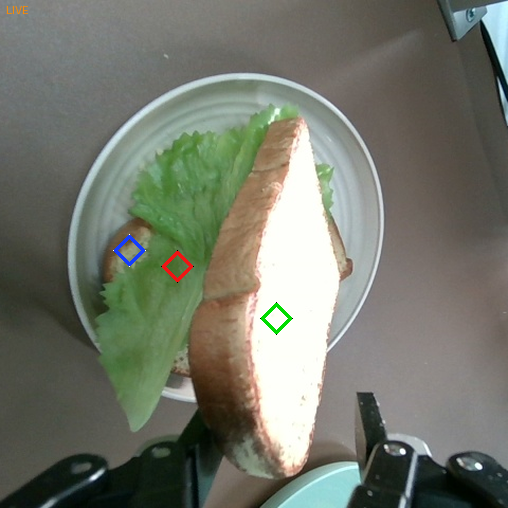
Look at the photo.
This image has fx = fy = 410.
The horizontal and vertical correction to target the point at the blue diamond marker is 81 millimetres to the left and 63 millimetres up.
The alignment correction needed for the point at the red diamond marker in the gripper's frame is 57 millimetres to the left and 55 millimetres up.
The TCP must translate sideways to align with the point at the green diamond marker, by 1 millimetre to the left.
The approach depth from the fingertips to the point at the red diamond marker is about 37 millimetres.
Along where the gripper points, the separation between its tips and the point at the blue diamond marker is 41 millimetres.
